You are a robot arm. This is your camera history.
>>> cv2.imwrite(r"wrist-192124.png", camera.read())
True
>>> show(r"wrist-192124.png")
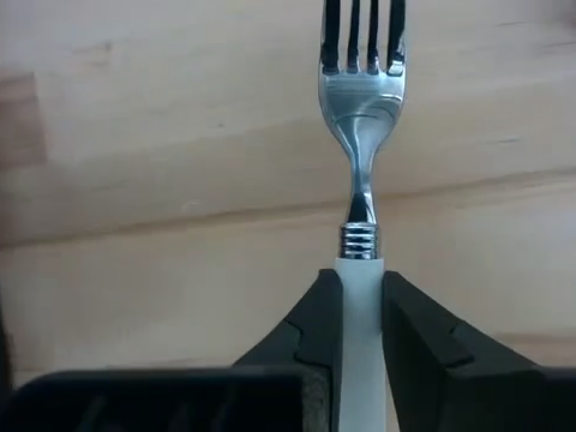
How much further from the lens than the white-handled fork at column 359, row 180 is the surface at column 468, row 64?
1.1 in
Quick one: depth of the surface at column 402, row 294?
3.4 in
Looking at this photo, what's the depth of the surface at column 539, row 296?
5.1 in
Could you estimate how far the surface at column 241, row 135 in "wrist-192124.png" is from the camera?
5.8 in
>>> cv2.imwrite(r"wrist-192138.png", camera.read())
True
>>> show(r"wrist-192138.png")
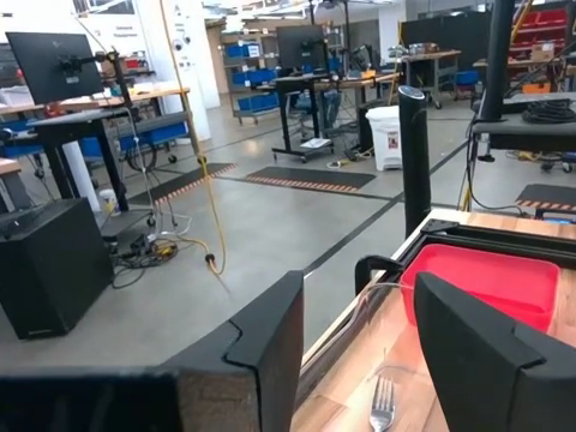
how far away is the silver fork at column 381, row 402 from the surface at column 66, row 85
115.2 in
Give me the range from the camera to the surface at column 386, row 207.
117.6 in
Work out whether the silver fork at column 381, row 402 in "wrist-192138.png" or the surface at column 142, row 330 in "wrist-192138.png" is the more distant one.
The surface at column 142, row 330 in "wrist-192138.png"
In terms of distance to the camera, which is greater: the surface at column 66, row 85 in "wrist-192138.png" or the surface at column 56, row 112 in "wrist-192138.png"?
The surface at column 56, row 112 in "wrist-192138.png"
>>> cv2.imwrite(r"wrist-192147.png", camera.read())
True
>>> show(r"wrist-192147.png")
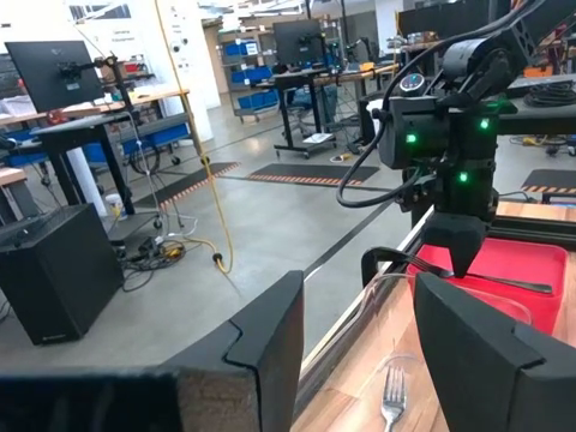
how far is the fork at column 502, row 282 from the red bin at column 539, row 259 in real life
2.3 in
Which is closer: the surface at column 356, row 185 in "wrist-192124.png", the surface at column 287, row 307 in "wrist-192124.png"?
The surface at column 356, row 185 in "wrist-192124.png"
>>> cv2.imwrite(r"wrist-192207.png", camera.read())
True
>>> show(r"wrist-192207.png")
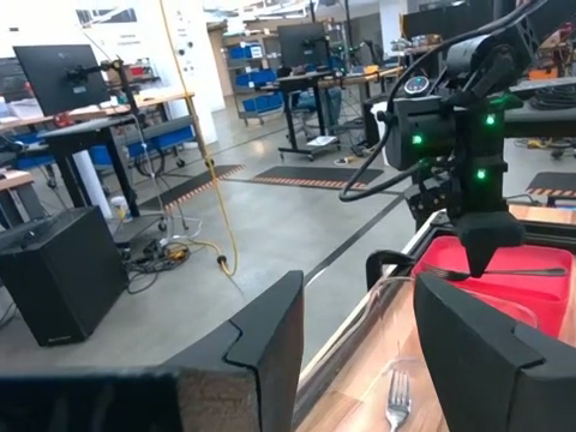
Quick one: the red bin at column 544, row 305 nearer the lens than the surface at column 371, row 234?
Yes
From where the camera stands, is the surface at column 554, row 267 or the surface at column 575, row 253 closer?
The surface at column 554, row 267
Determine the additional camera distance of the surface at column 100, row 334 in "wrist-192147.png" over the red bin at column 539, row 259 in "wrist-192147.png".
63.3 in
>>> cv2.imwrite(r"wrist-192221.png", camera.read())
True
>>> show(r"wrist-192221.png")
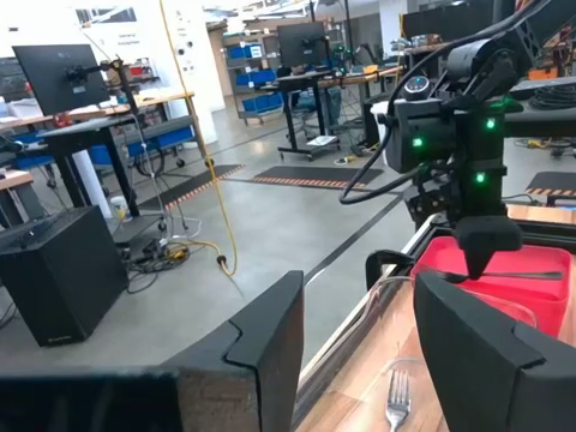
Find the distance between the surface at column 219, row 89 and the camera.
236.7 in
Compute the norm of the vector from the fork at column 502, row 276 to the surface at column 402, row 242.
75.7 in
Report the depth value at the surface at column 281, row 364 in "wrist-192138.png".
2.9 in
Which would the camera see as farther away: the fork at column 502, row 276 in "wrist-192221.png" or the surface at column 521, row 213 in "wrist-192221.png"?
The surface at column 521, row 213 in "wrist-192221.png"
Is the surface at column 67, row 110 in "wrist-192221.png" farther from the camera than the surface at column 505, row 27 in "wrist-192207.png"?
Yes
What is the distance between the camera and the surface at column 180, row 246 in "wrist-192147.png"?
111.8 in
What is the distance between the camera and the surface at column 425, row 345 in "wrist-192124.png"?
2.6 in
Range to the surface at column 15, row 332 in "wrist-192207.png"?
90.5 in
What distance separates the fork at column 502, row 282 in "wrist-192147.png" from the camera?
20.5 in
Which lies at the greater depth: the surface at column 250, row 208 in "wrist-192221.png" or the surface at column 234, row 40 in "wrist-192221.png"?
The surface at column 234, row 40 in "wrist-192221.png"
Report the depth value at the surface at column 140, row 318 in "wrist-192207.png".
86.5 in
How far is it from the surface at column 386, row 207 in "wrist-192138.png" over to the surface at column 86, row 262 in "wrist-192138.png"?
81.1 in
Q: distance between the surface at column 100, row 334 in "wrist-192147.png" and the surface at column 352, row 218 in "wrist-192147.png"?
67.4 in
